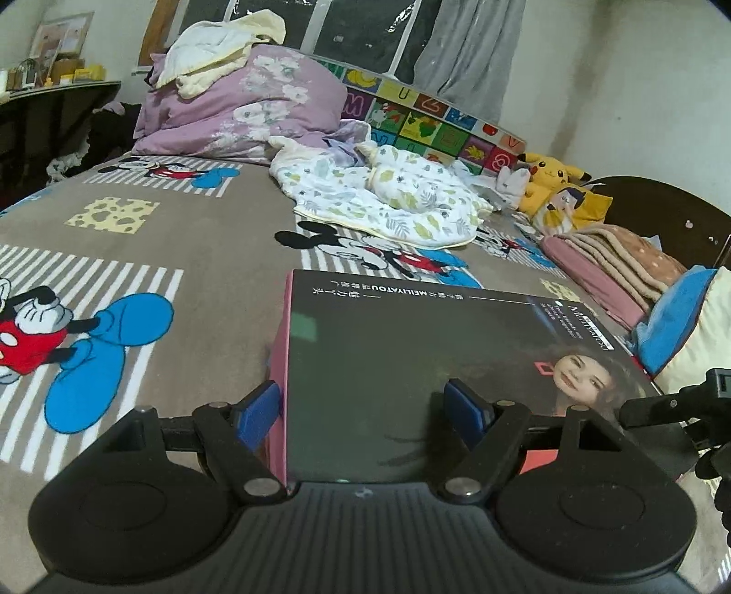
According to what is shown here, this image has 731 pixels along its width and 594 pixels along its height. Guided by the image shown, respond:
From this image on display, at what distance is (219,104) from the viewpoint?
80.8 centimetres

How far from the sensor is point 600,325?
257 millimetres

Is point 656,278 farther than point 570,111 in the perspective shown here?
No

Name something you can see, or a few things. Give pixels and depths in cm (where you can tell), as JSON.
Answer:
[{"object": "leaf-print blanket", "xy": [389, 201], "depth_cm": 81.5}, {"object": "flat box", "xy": [411, 357], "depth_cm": 18.1}, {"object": "blue pillow", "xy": [672, 320]}, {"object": "Mickey Mouse bedspread", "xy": [192, 256], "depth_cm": 42.0}]

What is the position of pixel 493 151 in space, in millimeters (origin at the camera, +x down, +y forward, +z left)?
(-824, 1618, -702)

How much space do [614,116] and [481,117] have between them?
2.641ft

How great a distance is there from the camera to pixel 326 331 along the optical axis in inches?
7.22

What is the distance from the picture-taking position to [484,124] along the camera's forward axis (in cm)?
149.6

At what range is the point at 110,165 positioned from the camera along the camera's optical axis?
0.661 m

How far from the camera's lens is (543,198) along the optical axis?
1.516 m

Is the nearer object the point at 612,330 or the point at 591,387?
the point at 591,387

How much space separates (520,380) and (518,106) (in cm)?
190.3

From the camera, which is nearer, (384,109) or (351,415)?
(351,415)

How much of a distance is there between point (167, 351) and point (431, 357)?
236 millimetres

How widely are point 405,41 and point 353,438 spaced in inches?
65.89

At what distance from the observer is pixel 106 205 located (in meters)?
0.463

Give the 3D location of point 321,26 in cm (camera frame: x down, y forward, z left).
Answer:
(-125.8, 115.9, 18.6)

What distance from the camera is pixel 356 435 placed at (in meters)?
0.134
